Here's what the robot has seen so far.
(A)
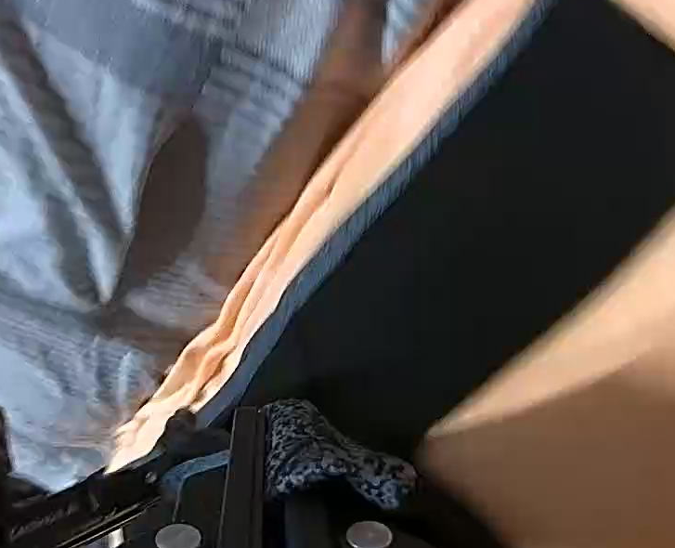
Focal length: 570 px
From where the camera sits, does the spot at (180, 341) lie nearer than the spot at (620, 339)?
no

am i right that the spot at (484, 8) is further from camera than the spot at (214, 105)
no

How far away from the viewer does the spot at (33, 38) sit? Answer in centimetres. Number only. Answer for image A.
29.7

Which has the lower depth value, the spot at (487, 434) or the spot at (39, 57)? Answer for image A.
spot at (487, 434)

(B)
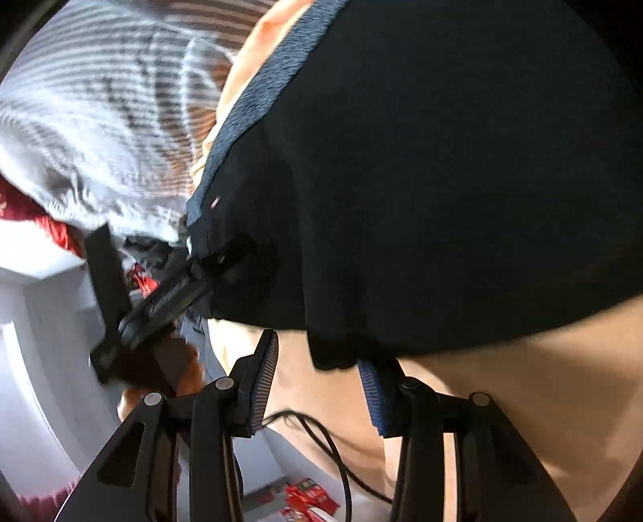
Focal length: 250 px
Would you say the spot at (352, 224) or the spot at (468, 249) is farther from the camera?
spot at (352, 224)

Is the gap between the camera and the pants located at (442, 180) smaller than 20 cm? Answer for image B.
yes

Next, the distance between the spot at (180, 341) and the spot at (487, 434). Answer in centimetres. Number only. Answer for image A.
40.9

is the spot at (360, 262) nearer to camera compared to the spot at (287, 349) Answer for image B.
yes

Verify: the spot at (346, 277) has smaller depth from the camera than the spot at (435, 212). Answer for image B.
no

